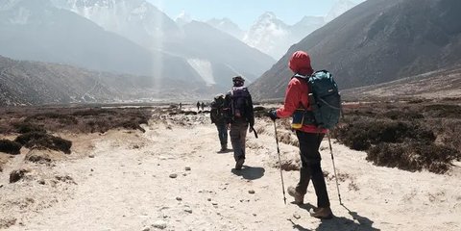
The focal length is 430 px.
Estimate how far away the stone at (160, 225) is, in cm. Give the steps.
Endpoints: (152, 224), (166, 227)
Physical size ≈ 27.0 cm
Apparent size = √((166 - 152)² + (227 - 224)²) = 14 px
Distance from the camera = focal length · physical size / apparent size = 430 · 27.0 / 14 = 829.3 cm
